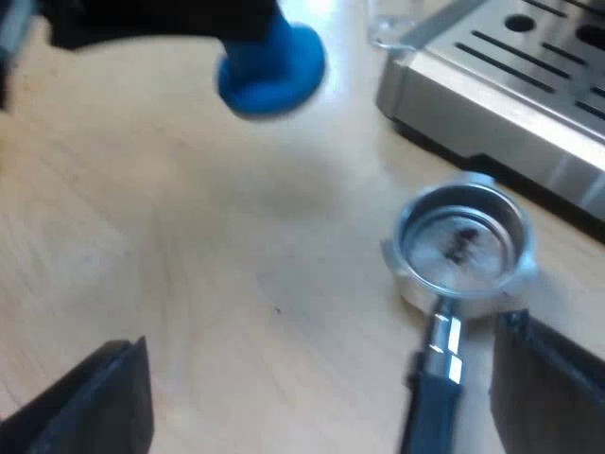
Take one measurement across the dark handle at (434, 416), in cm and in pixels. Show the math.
Actual span ~ 1.8 cm
Edge pixels: (409, 412), (452, 419)
Span in the image = sqrt((452 - 409)**2 + (419 - 412)**2) = 44 px
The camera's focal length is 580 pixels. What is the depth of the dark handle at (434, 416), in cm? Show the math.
Distance = focal length * actual span / span in the image = 580 * 1.8 / 44 = 23.7 cm
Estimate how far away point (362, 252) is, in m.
0.328
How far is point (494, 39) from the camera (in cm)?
34.0
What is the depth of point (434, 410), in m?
0.238
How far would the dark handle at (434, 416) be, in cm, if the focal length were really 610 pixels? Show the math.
Distance = focal length * actual span / span in the image = 610 * 1.8 / 44 = 25.0 cm
